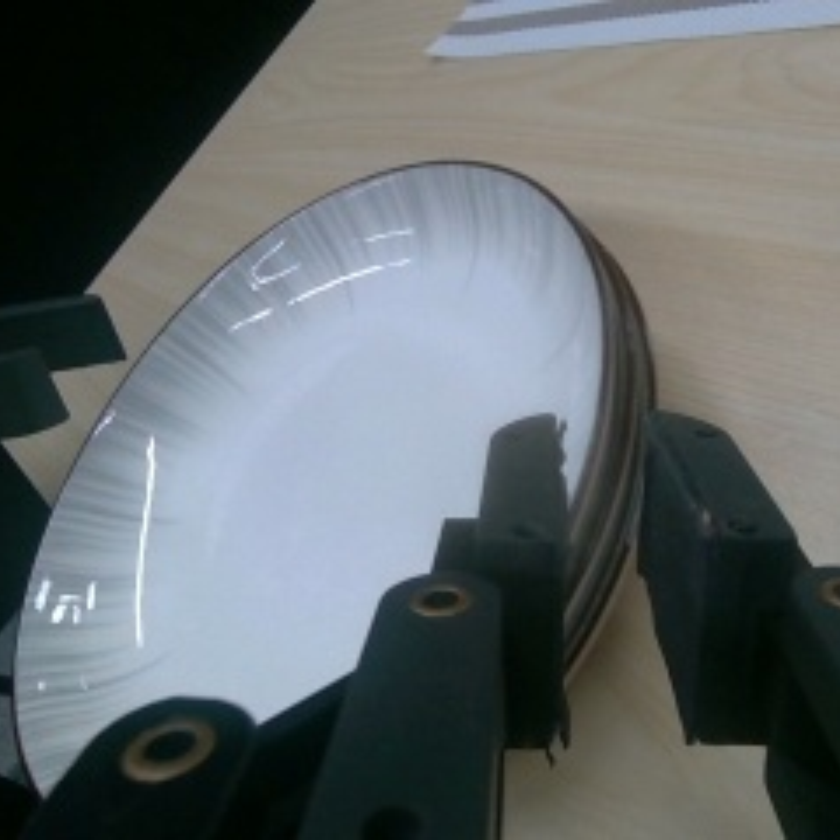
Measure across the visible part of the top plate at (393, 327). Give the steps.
True span ~ 18.7 cm
Edges: (15, 676), (583, 238)
Span in the image = sqrt((583 - 15)**2 + (676 - 238)**2) = 717 px
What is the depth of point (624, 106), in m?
0.264
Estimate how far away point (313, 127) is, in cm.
39.4
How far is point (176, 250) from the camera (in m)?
0.408
